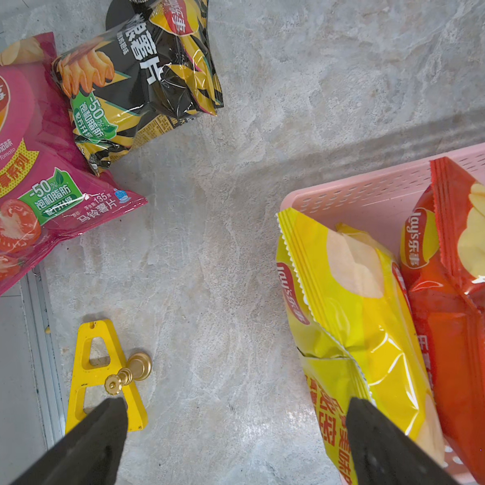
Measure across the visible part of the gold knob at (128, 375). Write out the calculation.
Actual span ≈ 6.0 cm
Opposite edges: (108, 393), (149, 357)
Span in pixels = √((149 - 108)² + (393 - 357)²) = 55 px
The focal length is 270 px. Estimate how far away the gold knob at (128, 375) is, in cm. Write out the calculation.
Depth = focal length · actual span / span in pixels = 270 · 6.0 / 55 = 29.5 cm
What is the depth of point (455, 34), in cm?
33.5
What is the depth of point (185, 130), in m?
0.36
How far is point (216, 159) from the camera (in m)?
0.35
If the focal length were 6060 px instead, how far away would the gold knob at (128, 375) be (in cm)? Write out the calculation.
Depth = focal length · actual span / span in pixels = 6060 · 6.0 / 55 = 661.1 cm
